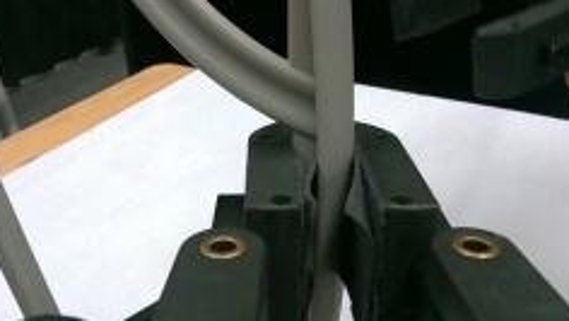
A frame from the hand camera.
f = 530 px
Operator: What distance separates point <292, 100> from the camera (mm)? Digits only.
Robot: 93
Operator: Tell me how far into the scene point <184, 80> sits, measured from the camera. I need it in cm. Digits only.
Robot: 58.8
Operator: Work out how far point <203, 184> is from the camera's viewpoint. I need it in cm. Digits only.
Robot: 40.9
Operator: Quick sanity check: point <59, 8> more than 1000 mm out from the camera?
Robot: yes
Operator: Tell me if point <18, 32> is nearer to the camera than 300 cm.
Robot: yes
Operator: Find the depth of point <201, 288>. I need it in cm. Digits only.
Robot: 6.4
